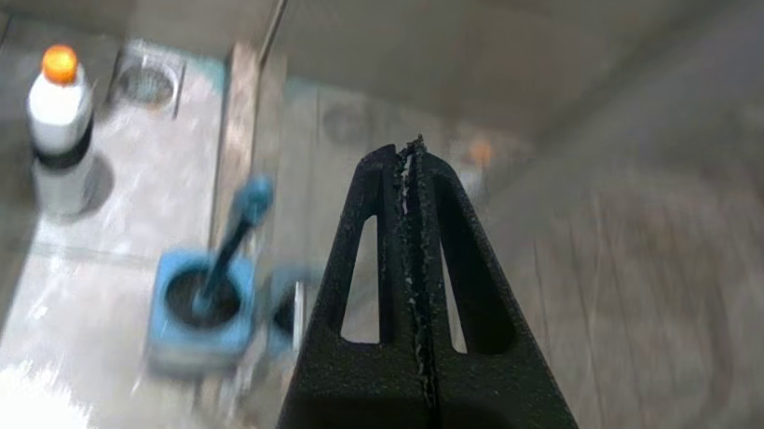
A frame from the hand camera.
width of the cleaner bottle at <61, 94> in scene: 2.5in.
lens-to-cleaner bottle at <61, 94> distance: 23.5in.
